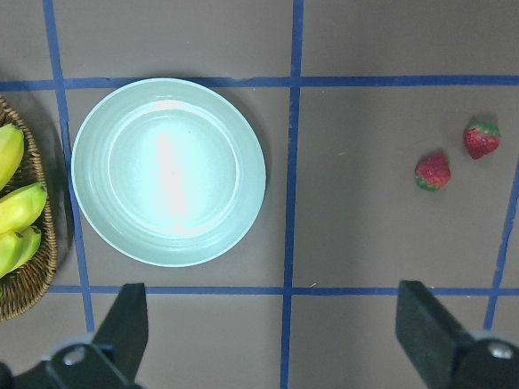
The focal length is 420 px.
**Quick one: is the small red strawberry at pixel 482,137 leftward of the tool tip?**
no

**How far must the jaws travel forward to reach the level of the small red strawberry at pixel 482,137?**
Around 10.3in to go.

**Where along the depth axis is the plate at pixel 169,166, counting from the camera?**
The depth is 17.1in.

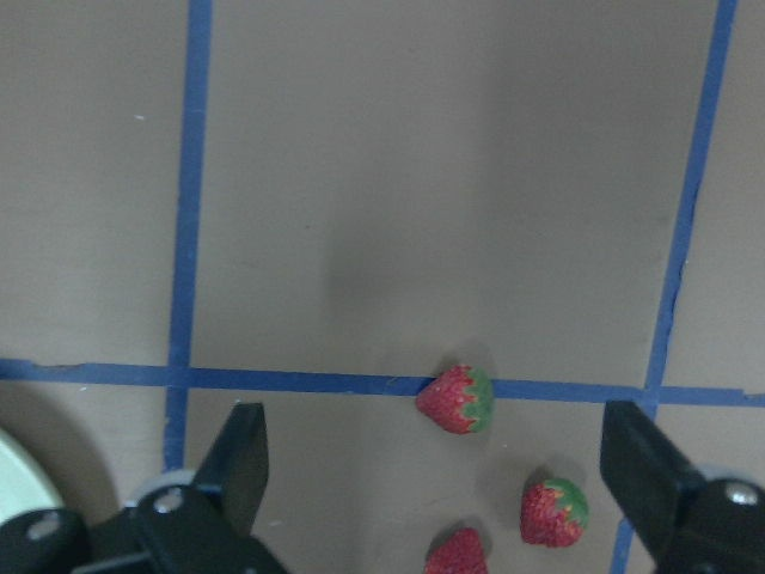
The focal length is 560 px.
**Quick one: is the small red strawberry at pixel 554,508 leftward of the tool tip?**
no

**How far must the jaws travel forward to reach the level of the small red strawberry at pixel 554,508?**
Around 3.7in to go.

